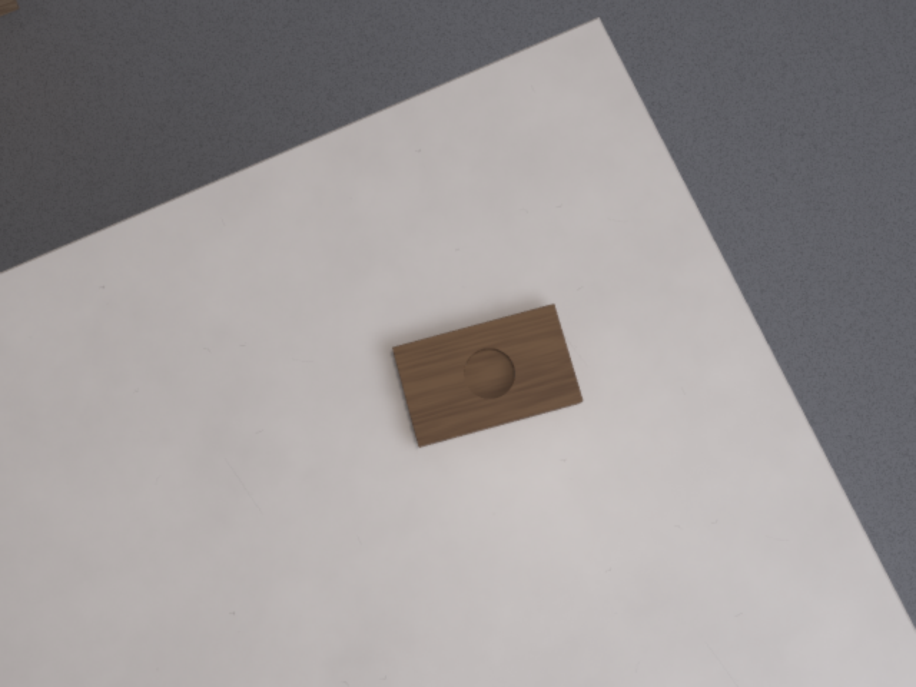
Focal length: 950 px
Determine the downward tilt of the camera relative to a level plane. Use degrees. 80
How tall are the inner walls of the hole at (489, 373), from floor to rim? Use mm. 7
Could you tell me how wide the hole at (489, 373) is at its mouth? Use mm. 31
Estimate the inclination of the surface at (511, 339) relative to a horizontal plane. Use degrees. 0
